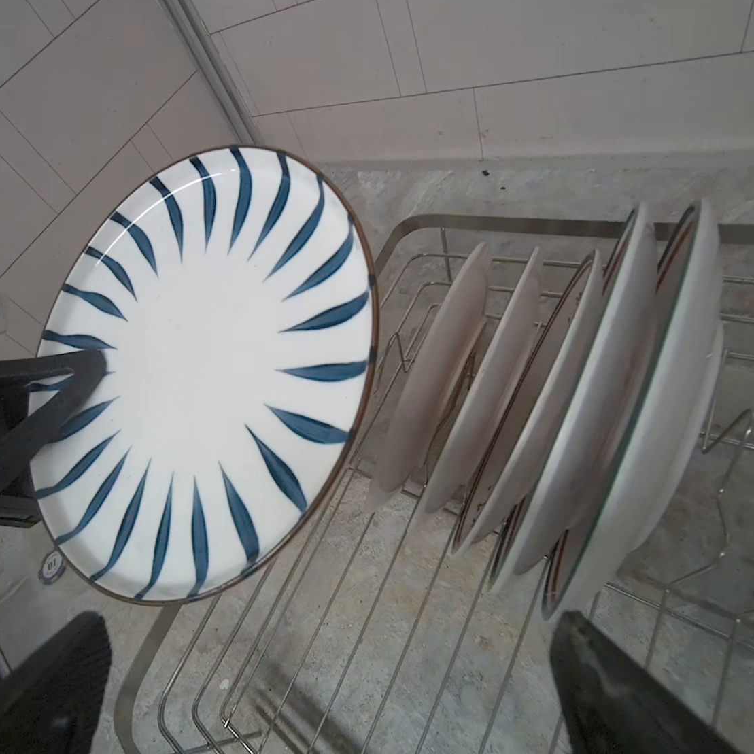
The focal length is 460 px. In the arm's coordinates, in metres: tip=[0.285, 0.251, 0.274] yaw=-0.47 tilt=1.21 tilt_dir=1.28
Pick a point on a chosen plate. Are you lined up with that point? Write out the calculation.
Chosen plate: at (216, 287)
Going straight down, the gripper lands at: (503, 736)
Error right in the picture: about -0.069 m
Error up in the picture: about 0.155 m
Picture right, in the arm's axes = (cos(yaw), sin(yaw)) = (cos(-0.47), sin(-0.47)) = (0.892, -0.453)
Picture up, in the arm's axes = (-sin(yaw), cos(yaw)) = (0.453, 0.892)
Move = error right * picture right + error up * picture up = -0.069 * (0.892, -0.453) + 0.155 * (0.453, 0.892) = (0.009, 0.170) m
Goal = tip + move = (0.285, 0.251) + (0.009, 0.170) = (0.294, 0.421) m
Distance to move = sqrt(0.009^2 + 0.170^2) = 0.170 m
Lined up (within 0.02 m)? 0.170 >= 0.02, so no
